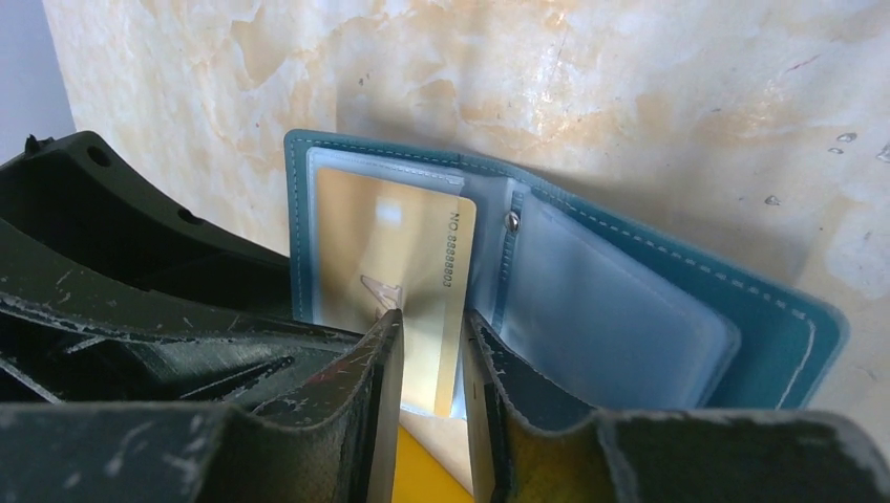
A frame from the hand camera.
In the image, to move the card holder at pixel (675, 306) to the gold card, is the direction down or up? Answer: up
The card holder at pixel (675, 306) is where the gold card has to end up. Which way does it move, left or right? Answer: right
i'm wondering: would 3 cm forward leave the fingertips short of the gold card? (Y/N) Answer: N
